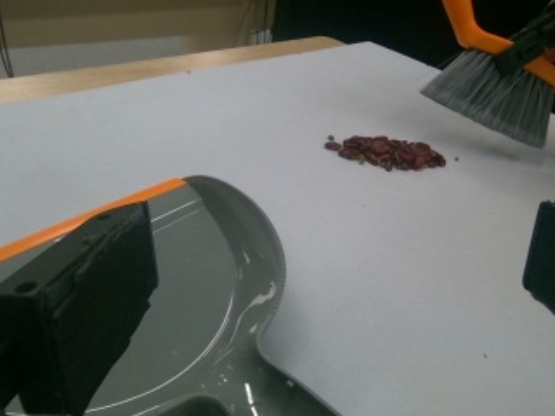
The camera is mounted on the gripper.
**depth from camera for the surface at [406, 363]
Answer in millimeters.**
192mm

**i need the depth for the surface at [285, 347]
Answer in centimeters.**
19.2cm

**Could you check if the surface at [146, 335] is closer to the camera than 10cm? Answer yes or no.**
No

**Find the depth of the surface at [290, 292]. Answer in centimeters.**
22.0cm

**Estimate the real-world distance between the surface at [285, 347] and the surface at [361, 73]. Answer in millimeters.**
463mm

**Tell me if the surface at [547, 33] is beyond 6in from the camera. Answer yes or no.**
Yes

